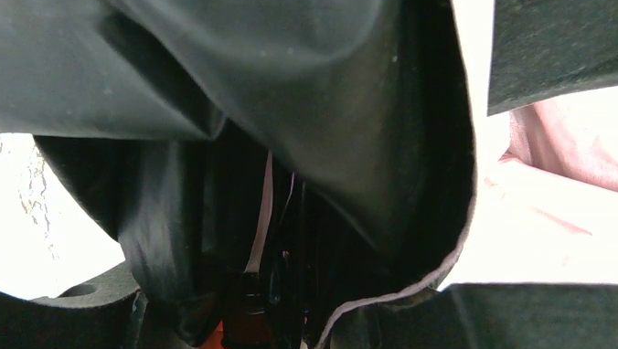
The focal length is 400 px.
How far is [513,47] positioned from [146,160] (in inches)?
2.35

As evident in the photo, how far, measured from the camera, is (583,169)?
0.165 metres

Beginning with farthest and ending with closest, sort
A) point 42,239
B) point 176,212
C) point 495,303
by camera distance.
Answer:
point 42,239 > point 176,212 > point 495,303

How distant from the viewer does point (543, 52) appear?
6.5cm

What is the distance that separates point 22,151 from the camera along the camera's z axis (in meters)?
0.150

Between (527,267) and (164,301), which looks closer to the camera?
(164,301)

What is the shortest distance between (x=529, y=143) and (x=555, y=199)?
0.024 metres

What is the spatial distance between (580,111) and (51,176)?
0.213m

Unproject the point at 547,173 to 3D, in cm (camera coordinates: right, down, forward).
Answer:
(9.3, -0.1, 16.2)

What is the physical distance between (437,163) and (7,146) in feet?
0.556

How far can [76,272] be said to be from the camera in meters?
0.156

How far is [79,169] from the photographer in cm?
5.8

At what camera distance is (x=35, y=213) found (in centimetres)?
15.2

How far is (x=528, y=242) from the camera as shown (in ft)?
0.549

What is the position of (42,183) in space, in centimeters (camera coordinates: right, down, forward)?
(-10.8, 0.4, 15.2)

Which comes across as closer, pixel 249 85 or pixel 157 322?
pixel 249 85

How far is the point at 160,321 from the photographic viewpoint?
0.076 m

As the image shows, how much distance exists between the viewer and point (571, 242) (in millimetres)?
169

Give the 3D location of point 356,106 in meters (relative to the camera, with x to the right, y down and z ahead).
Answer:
(0.005, -0.007, 0.043)

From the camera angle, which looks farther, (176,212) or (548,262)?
(548,262)

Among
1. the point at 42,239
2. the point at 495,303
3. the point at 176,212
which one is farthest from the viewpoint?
the point at 42,239

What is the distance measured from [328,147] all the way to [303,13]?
0.014 metres

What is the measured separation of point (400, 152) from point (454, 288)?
1.7 cm
